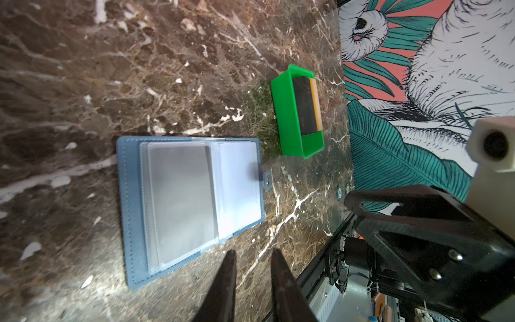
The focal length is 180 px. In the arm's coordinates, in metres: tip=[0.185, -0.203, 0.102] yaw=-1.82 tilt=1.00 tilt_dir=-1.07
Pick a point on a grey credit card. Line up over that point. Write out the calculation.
Grey credit card: at (181, 200)
Where the gripper would land: (172, 232)
Gap right in the picture: about 0.006 m
Gap up in the picture: about 0.023 m
Picture right, in the arm's axes = (cos(yaw), sin(yaw)) = (cos(-1.82), sin(-1.82)) = (-0.247, -0.969)
Picture up, in the arm's axes = (-sin(yaw), cos(yaw)) = (0.969, -0.247)
Move = gap right * picture right + gap up * picture up = 0.006 * (-0.247, -0.969) + 0.023 * (0.969, -0.247) = (0.021, -0.011) m
Goal = tip + move = (0.185, -0.203) + (0.021, -0.011) = (0.206, -0.214) m
Distance to move = sqrt(0.021^2 + (-0.011)^2) = 0.024 m
Already lined up (within 0.02 m)? 0.024 >= 0.02, so no
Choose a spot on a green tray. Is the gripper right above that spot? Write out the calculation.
Green tray: at (295, 111)
Where the gripper would land: (172, 232)
Gap right in the picture: about 0.151 m
Gap up in the picture: about 0.131 m
Picture right, in the arm's axes = (cos(yaw), sin(yaw)) = (cos(-1.82), sin(-1.82)) = (-0.247, -0.969)
Picture up, in the arm's axes = (-sin(yaw), cos(yaw)) = (0.969, -0.247)
Move = gap right * picture right + gap up * picture up = 0.151 * (-0.247, -0.969) + 0.131 * (0.969, -0.247) = (0.090, -0.179) m
Goal = tip + move = (0.185, -0.203) + (0.090, -0.179) = (0.275, -0.382) m
Distance to move = sqrt(0.090^2 + (-0.179)^2) = 0.200 m
Lined up (within 0.02 m)? 0.200 >= 0.02, so no
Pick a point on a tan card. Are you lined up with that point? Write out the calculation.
Tan card: at (316, 102)
Where the gripper would land: (172, 232)
Gap right in the picture: about 0.223 m
Gap up in the picture: about 0.166 m
Picture right, in the arm's axes = (cos(yaw), sin(yaw)) = (cos(-1.82), sin(-1.82)) = (-0.247, -0.969)
Picture up, in the arm's axes = (-sin(yaw), cos(yaw)) = (0.969, -0.247)
Move = gap right * picture right + gap up * picture up = 0.223 * (-0.247, -0.969) + 0.166 * (0.969, -0.247) = (0.106, -0.257) m
Goal = tip + move = (0.185, -0.203) + (0.106, -0.257) = (0.291, -0.460) m
Distance to move = sqrt(0.106^2 + (-0.257)^2) = 0.278 m
Lined up (within 0.02 m)? 0.278 >= 0.02, so no
